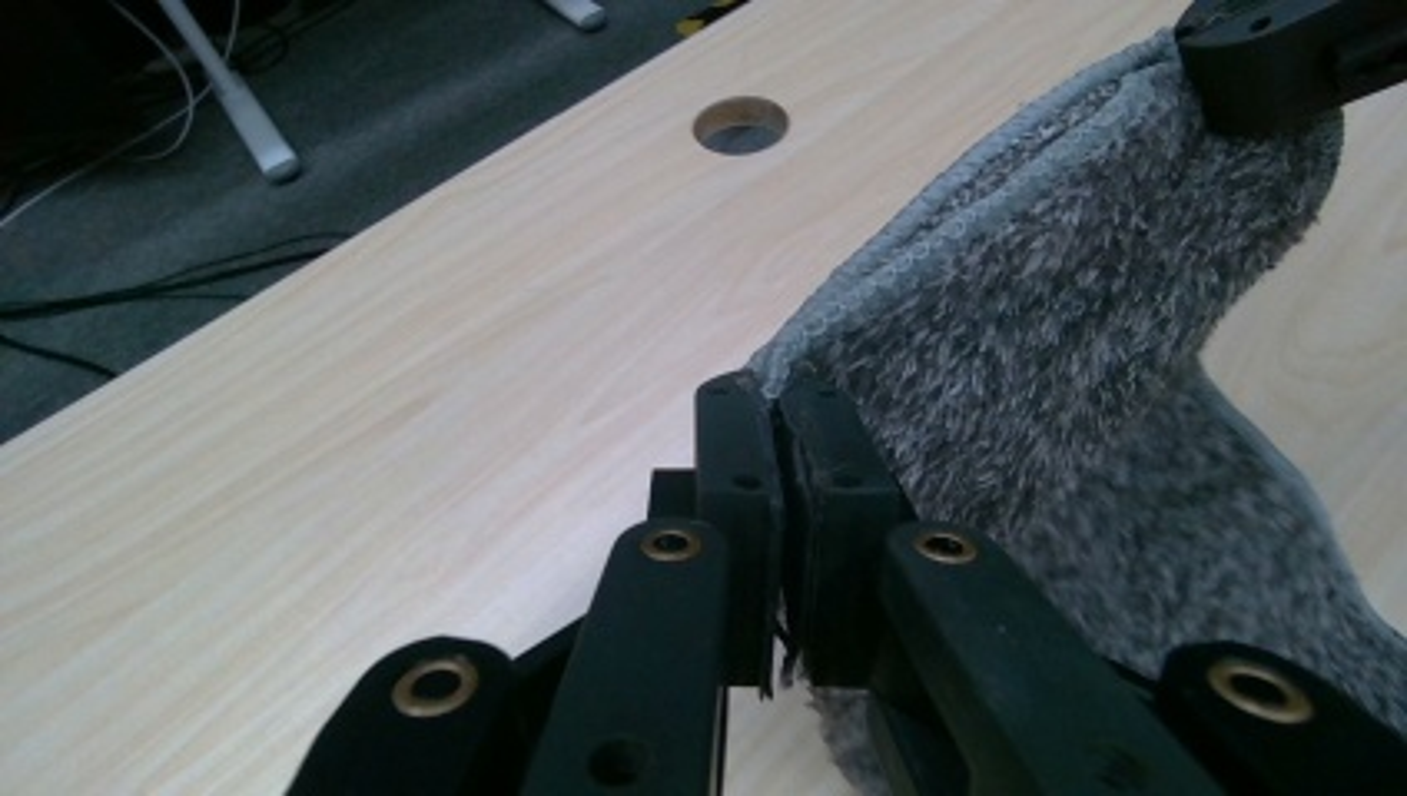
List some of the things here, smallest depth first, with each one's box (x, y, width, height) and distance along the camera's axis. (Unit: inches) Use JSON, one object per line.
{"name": "black cable", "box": [0, 232, 345, 90], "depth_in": 52.0}
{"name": "black cable", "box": [232, 20, 60, 56], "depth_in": 71.0}

